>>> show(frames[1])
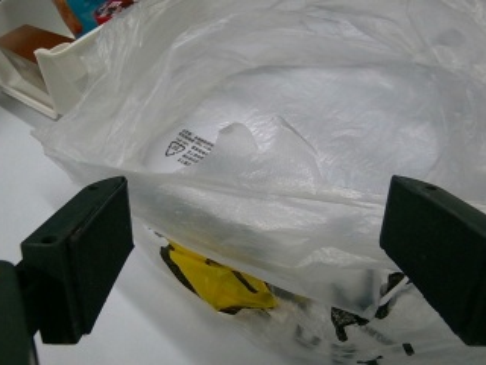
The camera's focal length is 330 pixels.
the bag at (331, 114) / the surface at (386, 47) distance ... 6.9 centimetres
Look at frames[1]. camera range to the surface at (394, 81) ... 26.2 centimetres
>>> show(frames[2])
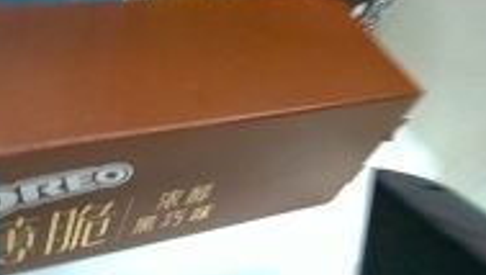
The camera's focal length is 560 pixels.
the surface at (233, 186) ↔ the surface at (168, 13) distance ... 5.0 centimetres
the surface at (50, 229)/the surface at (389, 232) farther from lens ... the surface at (50, 229)
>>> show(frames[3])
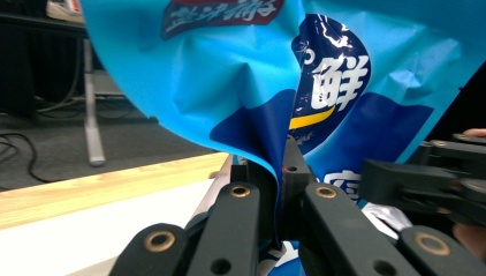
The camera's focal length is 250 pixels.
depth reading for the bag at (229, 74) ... 7.7 centimetres
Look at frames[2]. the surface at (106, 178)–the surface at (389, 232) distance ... 6.3 centimetres
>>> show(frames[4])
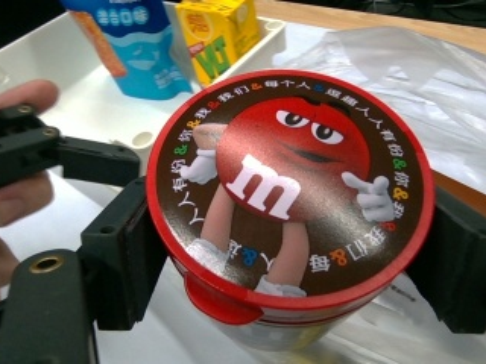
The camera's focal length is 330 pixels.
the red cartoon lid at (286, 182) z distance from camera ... 7.7 centimetres
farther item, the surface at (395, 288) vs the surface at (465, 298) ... the surface at (395, 288)
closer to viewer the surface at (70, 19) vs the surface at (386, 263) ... the surface at (386, 263)
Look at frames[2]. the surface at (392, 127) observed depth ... 17.3 centimetres
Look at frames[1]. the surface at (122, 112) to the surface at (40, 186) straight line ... 10.4 centimetres
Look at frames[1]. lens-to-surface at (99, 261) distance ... 7.6 centimetres
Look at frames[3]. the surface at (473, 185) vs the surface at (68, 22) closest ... the surface at (473, 185)
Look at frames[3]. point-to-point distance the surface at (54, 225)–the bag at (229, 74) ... 40.1 centimetres
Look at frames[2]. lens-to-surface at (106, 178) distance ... 12.7 centimetres
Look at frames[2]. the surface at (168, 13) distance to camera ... 14.9 centimetres
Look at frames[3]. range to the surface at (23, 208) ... 37.0 centimetres
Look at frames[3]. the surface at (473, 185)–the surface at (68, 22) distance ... 109.8 centimetres
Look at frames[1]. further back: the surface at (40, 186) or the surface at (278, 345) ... the surface at (40, 186)
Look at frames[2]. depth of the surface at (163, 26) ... 14.1 centimetres
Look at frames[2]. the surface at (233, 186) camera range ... 15.8 centimetres
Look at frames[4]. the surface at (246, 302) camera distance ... 6.4 centimetres
